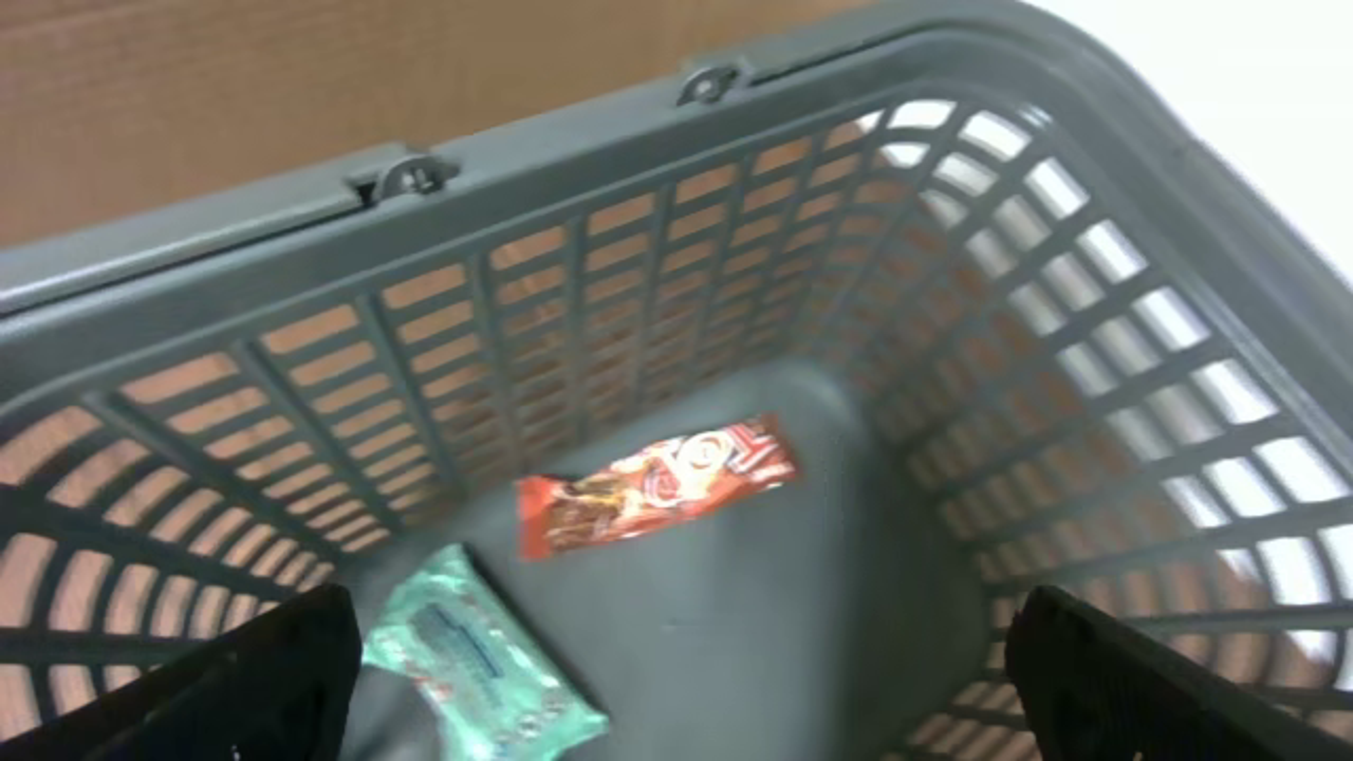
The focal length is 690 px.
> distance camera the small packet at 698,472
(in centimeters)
That's 41.5 centimeters.
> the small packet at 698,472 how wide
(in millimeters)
Looks like 48 millimeters.
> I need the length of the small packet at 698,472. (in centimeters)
I'd say 16.8 centimeters.
